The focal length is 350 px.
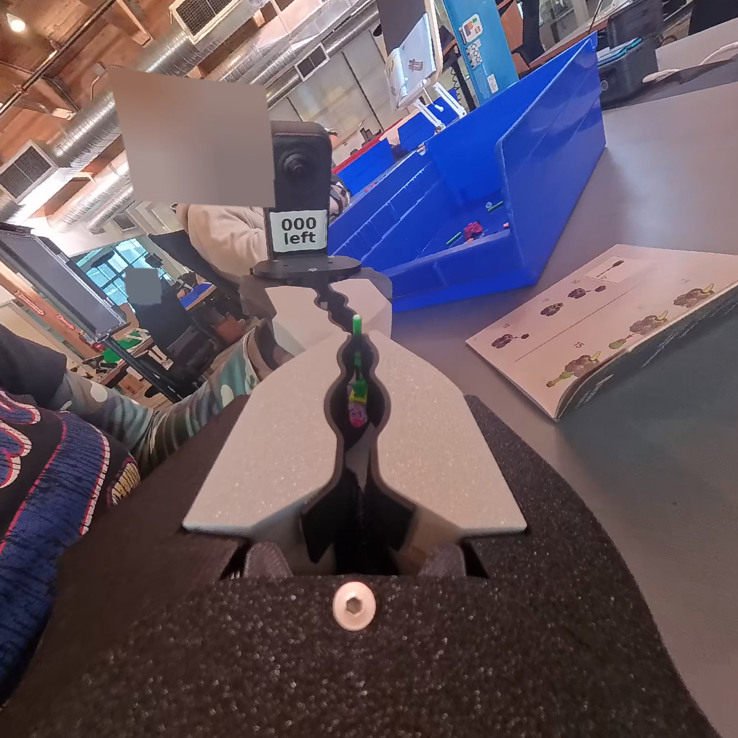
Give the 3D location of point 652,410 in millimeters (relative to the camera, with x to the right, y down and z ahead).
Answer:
(115, 16, 149)

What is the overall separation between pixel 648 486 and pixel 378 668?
0.129 metres

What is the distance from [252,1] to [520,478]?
16.899 ft

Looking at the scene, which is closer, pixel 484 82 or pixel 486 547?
pixel 486 547

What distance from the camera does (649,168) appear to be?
300 mm

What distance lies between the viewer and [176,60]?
353.7 cm

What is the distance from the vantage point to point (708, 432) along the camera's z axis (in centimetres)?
13.2

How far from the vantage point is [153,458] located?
342 millimetres

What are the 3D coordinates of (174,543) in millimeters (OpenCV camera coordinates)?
(-34, 30, 61)

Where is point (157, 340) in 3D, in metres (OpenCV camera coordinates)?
(-1.497, -0.208, 2.459)

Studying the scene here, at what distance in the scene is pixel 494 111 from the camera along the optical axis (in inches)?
16.79

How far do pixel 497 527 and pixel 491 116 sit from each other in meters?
0.514

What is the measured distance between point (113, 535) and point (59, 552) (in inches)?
8.14

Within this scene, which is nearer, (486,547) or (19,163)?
(486,547)

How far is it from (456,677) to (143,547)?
0.052 meters

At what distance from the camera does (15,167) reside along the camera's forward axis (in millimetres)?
3659

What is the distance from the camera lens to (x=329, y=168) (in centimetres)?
22.0

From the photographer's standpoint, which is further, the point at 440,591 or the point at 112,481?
the point at 112,481

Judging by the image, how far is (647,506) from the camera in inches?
4.92

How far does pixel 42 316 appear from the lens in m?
4.641

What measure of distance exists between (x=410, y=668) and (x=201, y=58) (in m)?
5.272

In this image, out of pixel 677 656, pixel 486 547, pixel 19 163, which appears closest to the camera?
pixel 486 547

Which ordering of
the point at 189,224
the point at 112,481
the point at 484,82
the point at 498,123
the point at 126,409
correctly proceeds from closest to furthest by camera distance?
the point at 112,481
the point at 126,409
the point at 498,123
the point at 484,82
the point at 189,224
